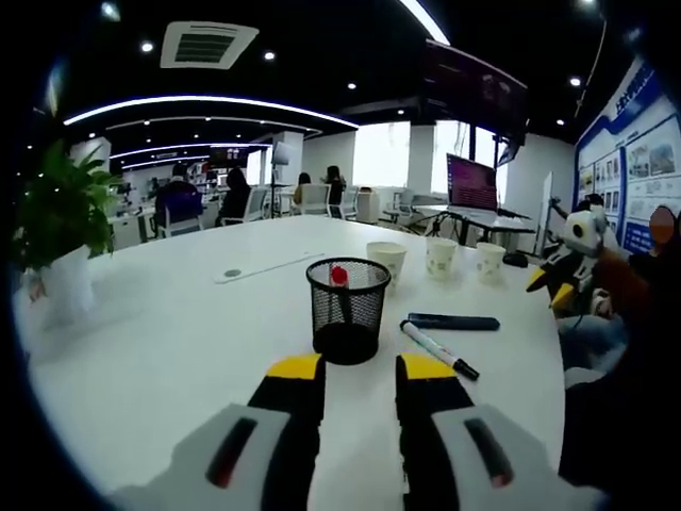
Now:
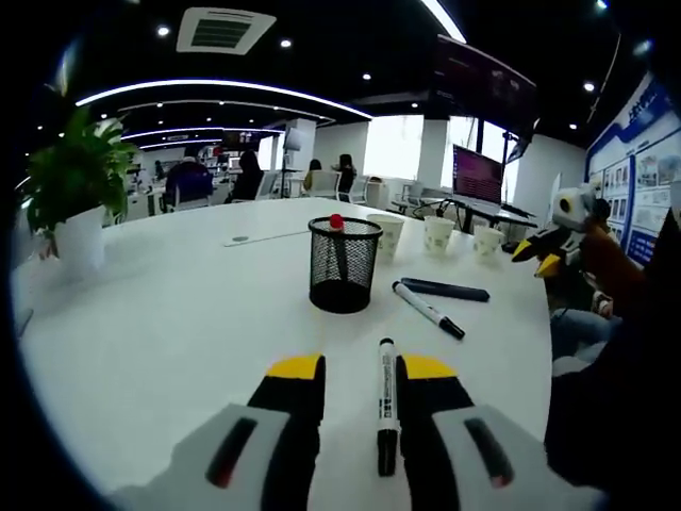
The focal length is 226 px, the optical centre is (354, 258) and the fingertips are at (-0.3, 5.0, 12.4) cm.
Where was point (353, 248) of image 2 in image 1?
[360, 301]
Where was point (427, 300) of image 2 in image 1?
[437, 340]
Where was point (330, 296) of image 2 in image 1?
[335, 343]
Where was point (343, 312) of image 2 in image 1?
[350, 363]
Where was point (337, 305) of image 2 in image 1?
[344, 355]
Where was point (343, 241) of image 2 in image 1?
[347, 295]
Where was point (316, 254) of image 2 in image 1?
[317, 301]
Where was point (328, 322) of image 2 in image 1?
[334, 371]
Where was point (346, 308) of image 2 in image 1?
[353, 359]
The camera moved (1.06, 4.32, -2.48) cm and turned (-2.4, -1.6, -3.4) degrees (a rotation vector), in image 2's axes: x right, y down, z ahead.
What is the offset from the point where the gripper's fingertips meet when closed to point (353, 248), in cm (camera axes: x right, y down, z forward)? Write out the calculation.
Match in image 1: (360, 301)
Lens distortion: small
Corrected for the turn = (360, 301) rotated by (2.4, 1.6, 3.4) degrees = (364, 292)
Disparity in y = 292 − 248 = 44 px
Pixels from centre = 292 − 258 = 34 px
Depth = (focal length × move down − pixels from centre × move ahead) / disparity = (226 × 4.32 − 34 × (-2.48)) / 44 = (976.32 − (-84.32)) / 44 = 1060.64 / 44 = 24.1 cm
Right of the camera = (x − centre x) × depth / focal length = (353 − 354) × 24.1 / 226 = -0.1 cm
Down from the camera = (y − centre y) × depth / focal length = (248 − 258) × 24.1 / 226 = -1.1 cm
Offset = (right, down, depth) − fingertips = (-0.1, -1.1, 24.1) − (-0.3, 5.0, 12.4) = (0.2, -6.1, 11.7) cm
Between the fingers? no
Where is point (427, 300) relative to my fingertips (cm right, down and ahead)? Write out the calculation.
Match in image 1: (437, 340)
Lens distortion: too large to triangulate
Depth ≈ 30.9 cm
Right of the camera ≈ 10.5 cm
Down from the camera ≈ 6.1 cm
Offset = (right, down, depth) − fingertips = (10.5, 6.1, 30.9) − (-0.3, 5.0, 12.4) = (10.8, 1.1, 18.5) cm
Between the fingers? no
